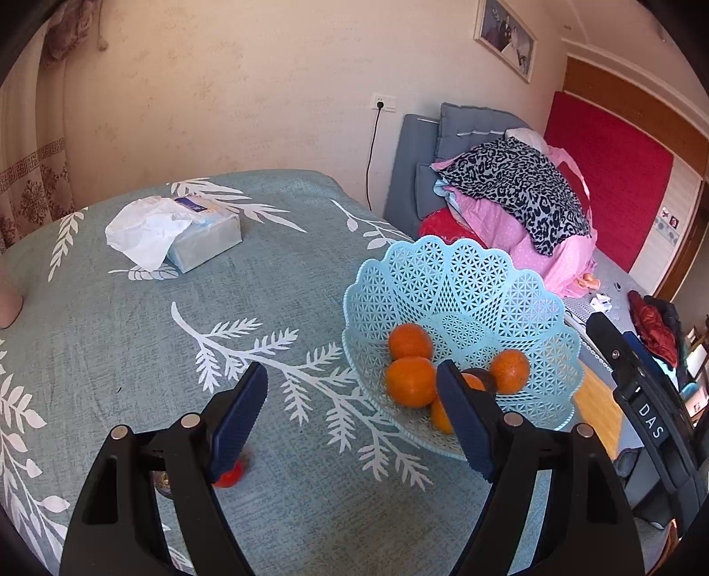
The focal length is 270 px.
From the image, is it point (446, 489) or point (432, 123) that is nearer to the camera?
point (446, 489)

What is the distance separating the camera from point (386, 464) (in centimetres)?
16.2

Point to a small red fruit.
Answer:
(228, 476)

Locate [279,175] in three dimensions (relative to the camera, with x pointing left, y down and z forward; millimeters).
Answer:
(134, -217, 461)

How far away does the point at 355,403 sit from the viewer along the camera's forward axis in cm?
19.7

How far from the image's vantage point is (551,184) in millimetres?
1034

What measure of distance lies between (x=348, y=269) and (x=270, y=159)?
105.2cm

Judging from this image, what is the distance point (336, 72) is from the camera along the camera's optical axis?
38.52 inches

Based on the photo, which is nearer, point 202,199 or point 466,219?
point 202,199

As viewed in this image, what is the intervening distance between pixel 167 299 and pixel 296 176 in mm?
337

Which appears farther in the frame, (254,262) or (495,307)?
(254,262)

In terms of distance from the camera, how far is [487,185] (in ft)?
4.043

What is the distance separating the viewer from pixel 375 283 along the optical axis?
0.803 ft

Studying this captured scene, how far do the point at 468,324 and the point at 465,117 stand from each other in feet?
5.141

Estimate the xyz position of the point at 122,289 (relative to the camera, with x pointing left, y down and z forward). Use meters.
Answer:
(0.258, -0.003, 0.227)

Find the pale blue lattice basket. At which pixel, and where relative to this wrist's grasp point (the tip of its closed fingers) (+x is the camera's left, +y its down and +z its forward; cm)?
(461, 284), offset (-11.7, -4.3, 14.5)

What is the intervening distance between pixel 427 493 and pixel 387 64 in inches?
63.91

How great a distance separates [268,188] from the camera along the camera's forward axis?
436mm

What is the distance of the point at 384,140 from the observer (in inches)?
54.52
